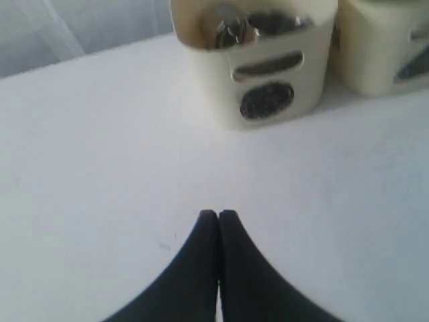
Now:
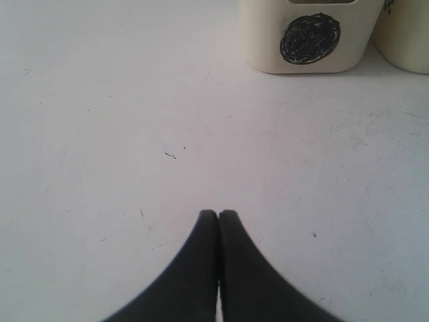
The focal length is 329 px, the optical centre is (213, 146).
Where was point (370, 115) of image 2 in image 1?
[338, 162]
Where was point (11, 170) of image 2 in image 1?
[32, 307]
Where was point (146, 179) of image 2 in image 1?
hidden
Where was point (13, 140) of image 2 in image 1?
[25, 272]
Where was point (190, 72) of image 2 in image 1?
[165, 146]
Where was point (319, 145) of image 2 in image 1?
[296, 213]
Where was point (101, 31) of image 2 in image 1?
[74, 113]
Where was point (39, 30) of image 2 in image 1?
[17, 126]
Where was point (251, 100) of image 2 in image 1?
[226, 169]
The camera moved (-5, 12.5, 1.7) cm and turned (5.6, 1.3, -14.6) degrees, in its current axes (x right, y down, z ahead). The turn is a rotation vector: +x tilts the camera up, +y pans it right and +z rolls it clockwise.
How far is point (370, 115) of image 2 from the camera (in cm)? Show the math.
Same point in image 1: (338, 162)
Lens distortion: small
Without the rotation = (338, 162) rotated by (-5.6, -1.3, 14.6) degrees = (319, 224)
Shift in y = 224 - 115 = 109 px
Pixels from centre = 224 - 146 = 78 px
Depth = (focal length × move down - pixels from centre × move ahead) / shift = (329 × 12.5 - 78 × 1.7) / 109 = (4112.5 - 132.6) / 109 = 3979.9 / 109 = 36.5 cm
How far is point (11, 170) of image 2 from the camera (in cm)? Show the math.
Same point in image 1: (32, 307)
Lens distortion: small
Without the rotation = (32, 307) rotated by (-5.6, -1.3, 14.6) degrees = (-28, 295)
Shift in y = 295 - 170 = 125 px
Pixels from centre = 295 - 146 = 149 px
Depth = (focal length × move down - pixels from centre × move ahead) / shift = (329 × 12.5 - 149 × 1.7) / 125 = (4112.5 - 253.3) / 125 = 3859.2 / 125 = 30.9 cm
